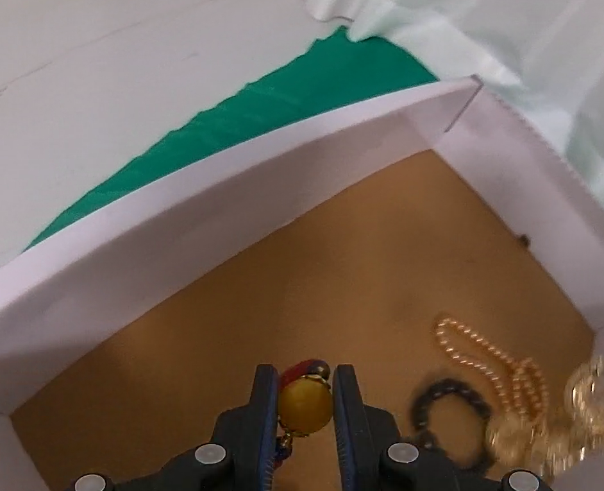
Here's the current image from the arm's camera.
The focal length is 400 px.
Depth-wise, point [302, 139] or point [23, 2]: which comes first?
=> point [302, 139]
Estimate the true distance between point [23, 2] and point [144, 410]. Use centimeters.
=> 61.3
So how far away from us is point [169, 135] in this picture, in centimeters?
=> 31.5
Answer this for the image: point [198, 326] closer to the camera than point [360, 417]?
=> No.
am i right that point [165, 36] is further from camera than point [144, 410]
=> Yes.
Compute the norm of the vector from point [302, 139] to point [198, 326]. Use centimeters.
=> 11.4
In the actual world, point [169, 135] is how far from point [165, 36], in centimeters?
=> 19.5
